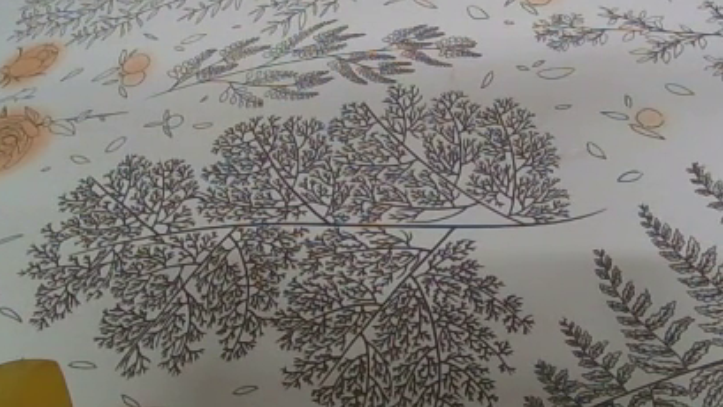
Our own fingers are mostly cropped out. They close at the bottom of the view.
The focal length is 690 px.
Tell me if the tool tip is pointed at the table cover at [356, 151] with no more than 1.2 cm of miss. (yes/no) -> No
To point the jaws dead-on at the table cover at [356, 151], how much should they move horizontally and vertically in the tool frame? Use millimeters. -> 14 mm to the left, then 22 mm down
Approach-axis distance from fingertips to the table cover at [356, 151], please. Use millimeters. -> 114 mm
